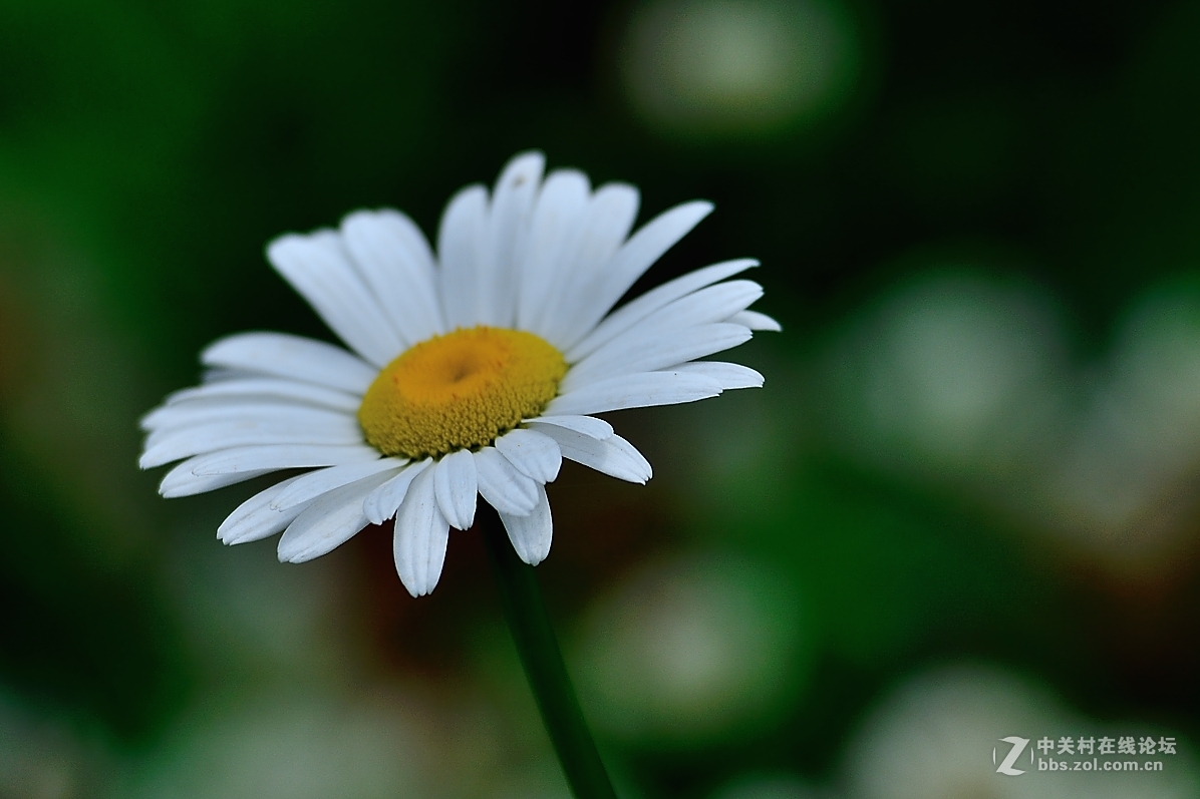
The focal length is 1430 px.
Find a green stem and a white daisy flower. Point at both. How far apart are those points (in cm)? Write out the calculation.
Green stem: pixel (544, 663), depth ≈ 11.3 cm
White daisy flower: pixel (457, 368), depth ≈ 13.0 cm
Offset across the image ≈ 2.5 cm
Depth offset = 13.0 − 11.3 = 1.7 cm
Total distance = √(offset across the image² + depth offset²) = √(2.5² + 1.7²) = 3.0 cm
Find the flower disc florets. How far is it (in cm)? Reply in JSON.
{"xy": [460, 390], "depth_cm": 12.5}
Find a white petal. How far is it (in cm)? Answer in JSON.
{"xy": [239, 437], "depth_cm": 12.9}
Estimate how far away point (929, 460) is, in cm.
19.2
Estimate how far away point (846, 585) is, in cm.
18.5
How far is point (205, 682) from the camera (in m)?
0.190
